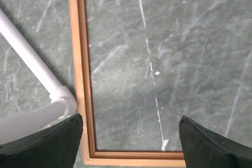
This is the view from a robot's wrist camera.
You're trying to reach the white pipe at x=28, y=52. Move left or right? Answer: Left
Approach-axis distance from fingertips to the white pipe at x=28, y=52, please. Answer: 16.5 cm
